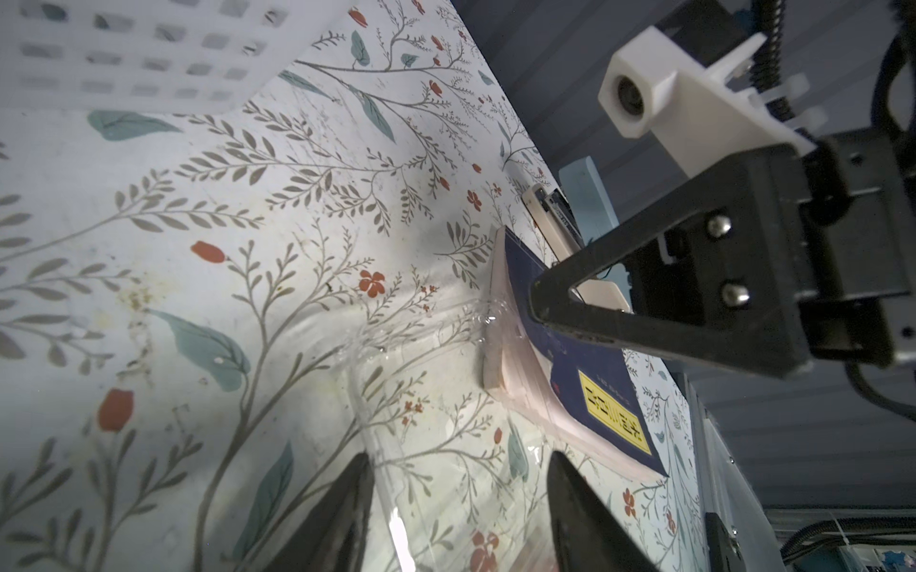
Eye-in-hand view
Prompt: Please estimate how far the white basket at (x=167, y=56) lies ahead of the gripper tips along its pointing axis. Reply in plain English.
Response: To be level with the white basket at (x=167, y=56), the gripper must still advance 4 centimeters.

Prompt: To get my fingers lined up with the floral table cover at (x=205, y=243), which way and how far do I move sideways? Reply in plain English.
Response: Measured sideways from the fingers, the position of the floral table cover at (x=205, y=243) is 9 centimeters left.

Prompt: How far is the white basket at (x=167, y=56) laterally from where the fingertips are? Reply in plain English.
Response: The side-to-side move that centers the gripper on the white basket at (x=167, y=56) is 8 centimeters left.

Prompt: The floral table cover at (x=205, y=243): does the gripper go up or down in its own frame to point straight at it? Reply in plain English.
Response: In gripper coordinates, pointing straight at the floral table cover at (x=205, y=243) requires the gripper to move up.

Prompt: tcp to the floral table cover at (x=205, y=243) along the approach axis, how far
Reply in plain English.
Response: Depth-wise, along the approach, the floral table cover at (x=205, y=243) lies in front of the fingers by 4 centimeters.

